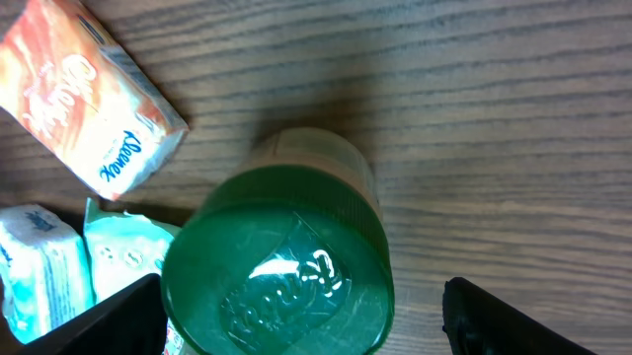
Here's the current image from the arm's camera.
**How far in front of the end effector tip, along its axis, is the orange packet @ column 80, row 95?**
about 59 mm

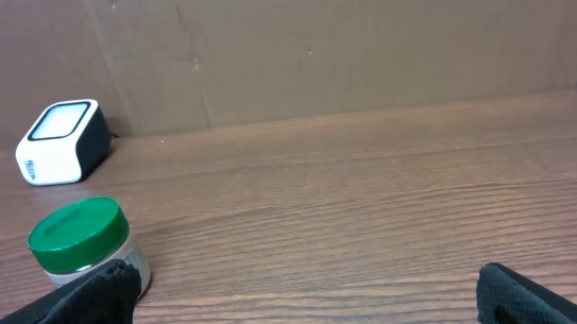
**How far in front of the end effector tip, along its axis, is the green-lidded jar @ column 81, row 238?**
about 135 mm

